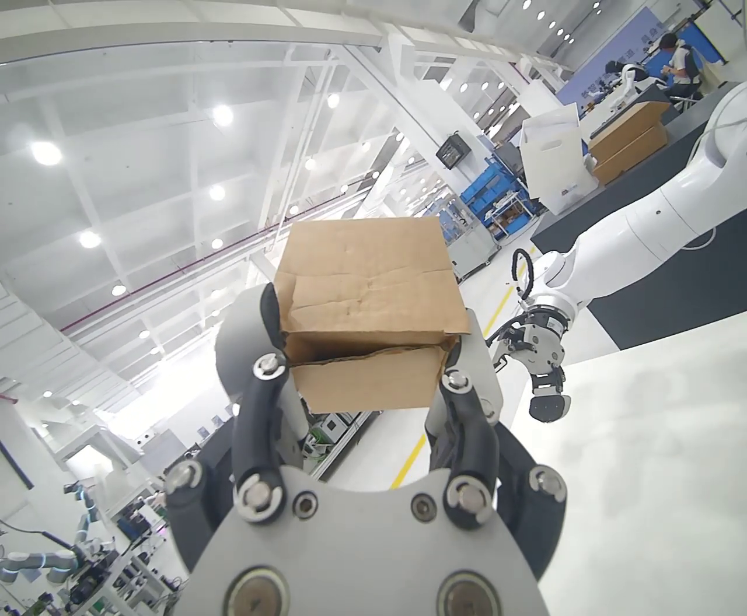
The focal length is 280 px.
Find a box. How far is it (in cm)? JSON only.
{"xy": [369, 298], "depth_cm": 11.5}
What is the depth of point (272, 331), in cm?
10.1
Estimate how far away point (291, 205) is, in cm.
795.3
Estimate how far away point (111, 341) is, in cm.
655.8
